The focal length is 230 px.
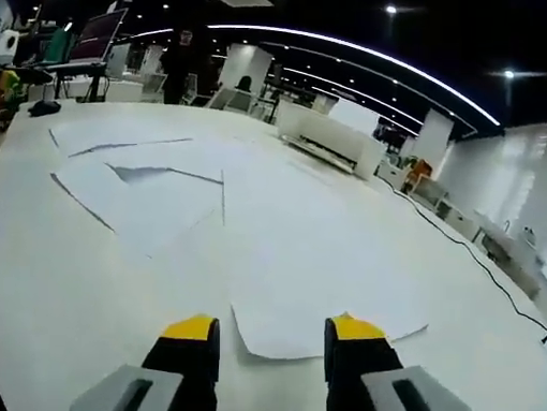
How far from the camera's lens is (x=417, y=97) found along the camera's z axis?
4.124 meters

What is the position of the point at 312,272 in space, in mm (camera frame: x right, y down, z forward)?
(36, 60, 196)

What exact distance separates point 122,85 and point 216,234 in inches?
86.44

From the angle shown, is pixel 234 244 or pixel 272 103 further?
pixel 272 103

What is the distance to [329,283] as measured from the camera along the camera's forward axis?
7.45 inches

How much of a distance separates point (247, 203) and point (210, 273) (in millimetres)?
126

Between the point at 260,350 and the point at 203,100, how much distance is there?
383.1cm

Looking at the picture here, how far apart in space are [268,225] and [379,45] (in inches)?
166.83

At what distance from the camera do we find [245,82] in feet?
10.011

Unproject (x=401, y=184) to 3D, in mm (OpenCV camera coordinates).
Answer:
(1714, -307, 2680)

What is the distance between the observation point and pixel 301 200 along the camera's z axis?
0.341 meters

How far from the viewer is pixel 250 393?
0.279 feet

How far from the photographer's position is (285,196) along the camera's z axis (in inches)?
13.03

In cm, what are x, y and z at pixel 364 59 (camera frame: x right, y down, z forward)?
(193.4, -315.3, 383.2)

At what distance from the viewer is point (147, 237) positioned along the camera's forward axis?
15.7cm

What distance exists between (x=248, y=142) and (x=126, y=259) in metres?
0.495

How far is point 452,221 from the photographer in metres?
2.347

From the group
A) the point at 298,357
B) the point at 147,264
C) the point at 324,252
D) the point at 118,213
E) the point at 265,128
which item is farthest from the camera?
the point at 265,128

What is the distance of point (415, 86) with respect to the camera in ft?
11.999

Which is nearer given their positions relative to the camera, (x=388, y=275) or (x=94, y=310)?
(x=94, y=310)

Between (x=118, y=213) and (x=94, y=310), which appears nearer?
(x=94, y=310)

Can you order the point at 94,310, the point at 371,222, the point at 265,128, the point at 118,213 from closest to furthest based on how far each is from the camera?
1. the point at 94,310
2. the point at 118,213
3. the point at 371,222
4. the point at 265,128

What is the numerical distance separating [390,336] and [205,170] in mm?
304
